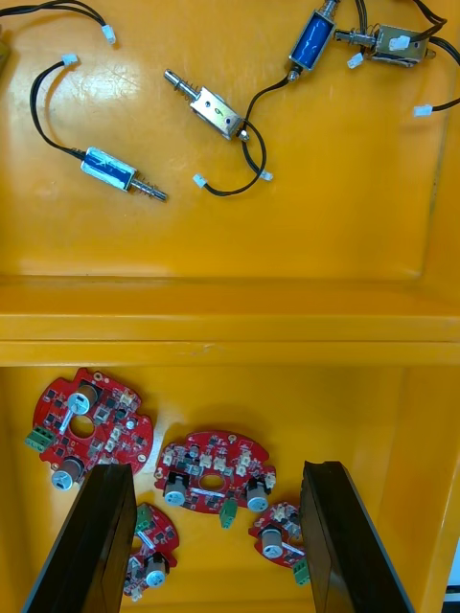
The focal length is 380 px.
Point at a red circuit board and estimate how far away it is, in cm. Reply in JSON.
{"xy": [235, 461], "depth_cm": 28.7}
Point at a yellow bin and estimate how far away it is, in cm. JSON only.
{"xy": [340, 301], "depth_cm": 22.6}
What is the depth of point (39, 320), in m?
0.20
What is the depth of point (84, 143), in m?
0.23
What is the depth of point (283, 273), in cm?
26.1
